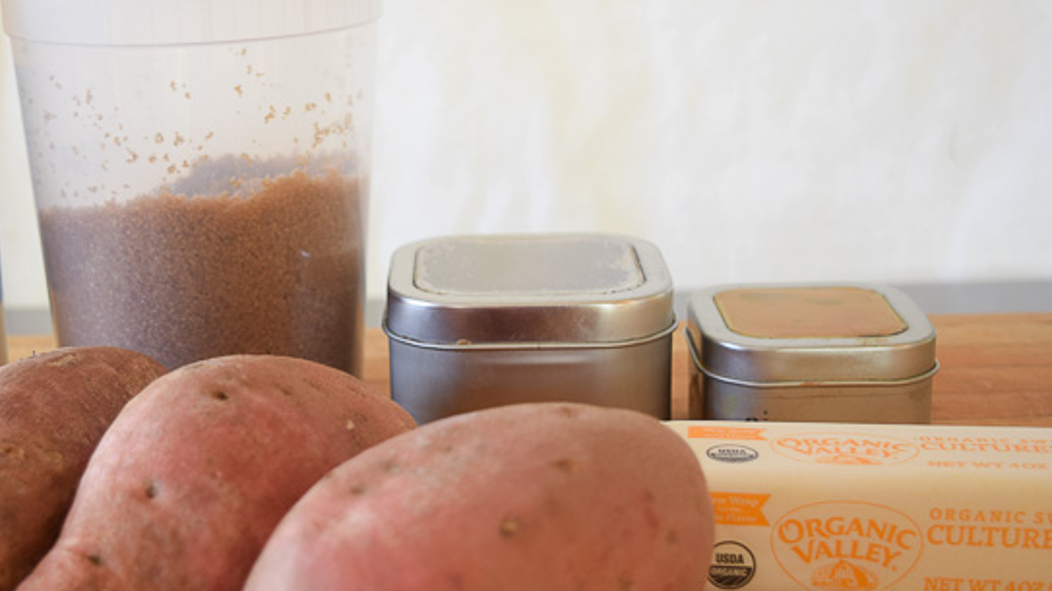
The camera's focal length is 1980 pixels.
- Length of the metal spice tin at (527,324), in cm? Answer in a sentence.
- I'd put the metal spice tin at (527,324) at 8.3 cm.
